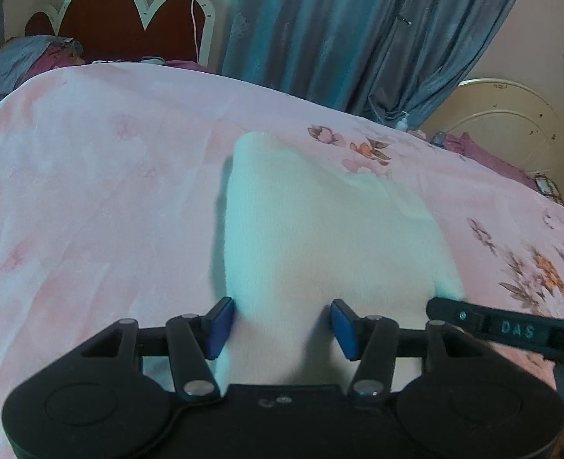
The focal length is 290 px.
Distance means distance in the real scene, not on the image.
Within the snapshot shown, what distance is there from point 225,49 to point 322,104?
611mm

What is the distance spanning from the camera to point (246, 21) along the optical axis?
1.165 m

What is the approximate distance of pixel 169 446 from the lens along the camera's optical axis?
0.131 ft

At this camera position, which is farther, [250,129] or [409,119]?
[409,119]

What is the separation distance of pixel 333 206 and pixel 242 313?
10.8 centimetres

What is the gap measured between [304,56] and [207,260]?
1438mm

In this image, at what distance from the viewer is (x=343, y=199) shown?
0.730 feet

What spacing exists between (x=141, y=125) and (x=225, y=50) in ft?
4.326

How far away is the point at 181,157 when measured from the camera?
0.871 ft

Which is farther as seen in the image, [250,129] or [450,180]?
[450,180]

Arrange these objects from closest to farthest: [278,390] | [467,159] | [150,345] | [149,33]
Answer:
[278,390]
[150,345]
[467,159]
[149,33]

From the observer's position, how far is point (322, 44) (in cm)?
125.1

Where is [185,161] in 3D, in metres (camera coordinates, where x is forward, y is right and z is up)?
(0.264, -0.094, 0.067)

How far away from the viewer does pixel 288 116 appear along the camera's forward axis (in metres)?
0.376

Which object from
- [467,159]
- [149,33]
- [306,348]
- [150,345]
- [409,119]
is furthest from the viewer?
[409,119]

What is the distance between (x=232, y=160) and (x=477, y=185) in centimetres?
44.0

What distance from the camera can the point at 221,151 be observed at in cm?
28.7

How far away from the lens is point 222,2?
1117 mm

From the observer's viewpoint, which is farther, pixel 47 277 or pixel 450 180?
pixel 450 180

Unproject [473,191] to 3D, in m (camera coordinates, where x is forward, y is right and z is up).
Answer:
(0.413, 0.328, 0.067)

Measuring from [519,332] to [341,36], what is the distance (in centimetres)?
152.1

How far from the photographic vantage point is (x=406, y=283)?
185mm

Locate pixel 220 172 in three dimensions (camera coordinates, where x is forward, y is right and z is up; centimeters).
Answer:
(26.7, -5.9, 5.4)
